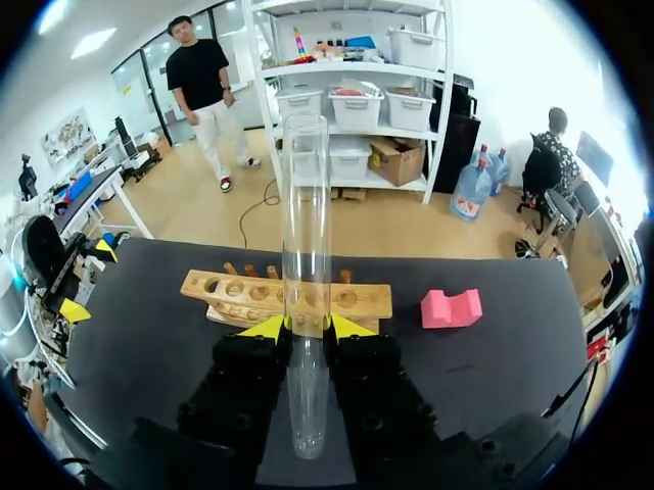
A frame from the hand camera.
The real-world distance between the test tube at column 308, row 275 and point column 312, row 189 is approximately 0.041 metres.
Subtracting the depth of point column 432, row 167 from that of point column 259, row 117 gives 1.692 metres.
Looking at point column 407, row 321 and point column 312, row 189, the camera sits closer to point column 312, row 189.
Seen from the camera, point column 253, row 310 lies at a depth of 0.277 metres.
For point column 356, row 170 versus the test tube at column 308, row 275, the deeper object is point column 356, row 170.
